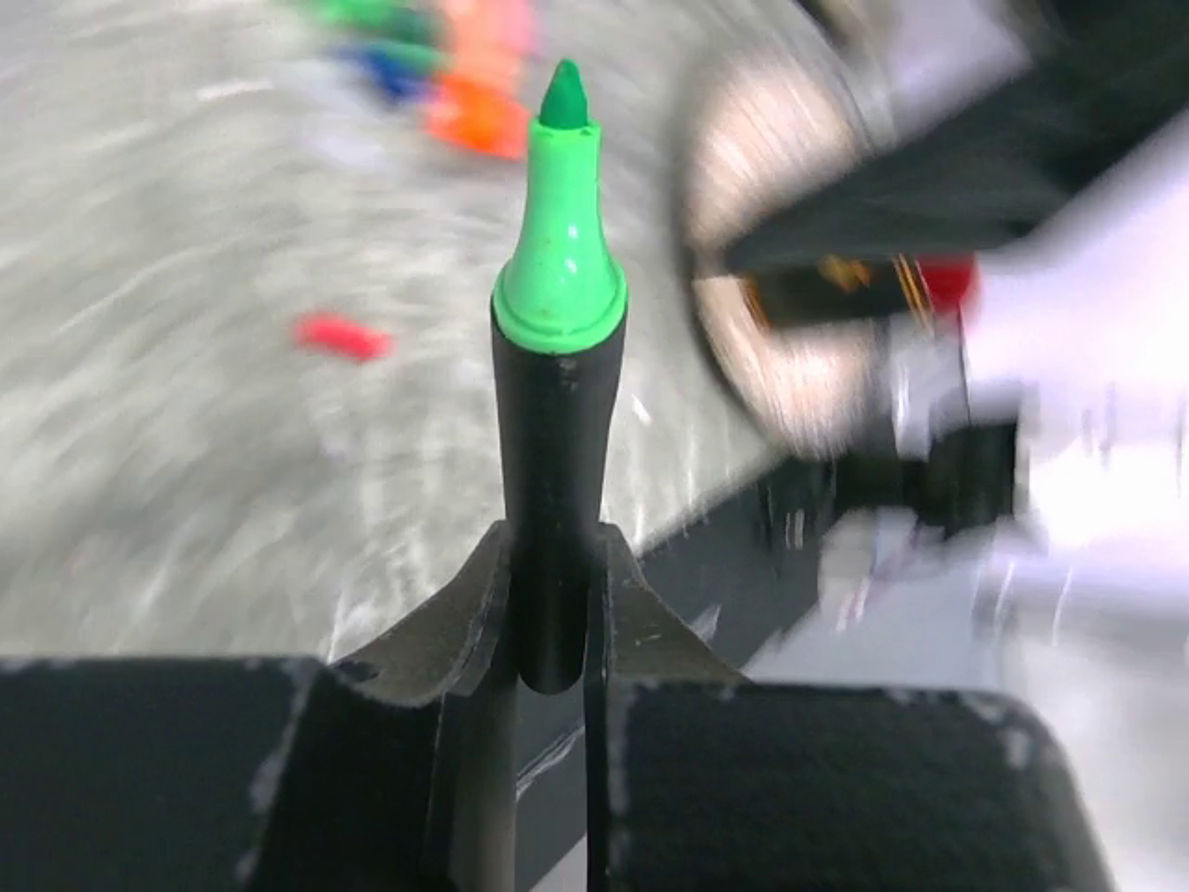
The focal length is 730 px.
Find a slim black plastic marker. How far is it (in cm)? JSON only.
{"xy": [560, 298], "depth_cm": 8.1}
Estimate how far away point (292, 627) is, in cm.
28.0
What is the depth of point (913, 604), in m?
0.669
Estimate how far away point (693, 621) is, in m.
0.442
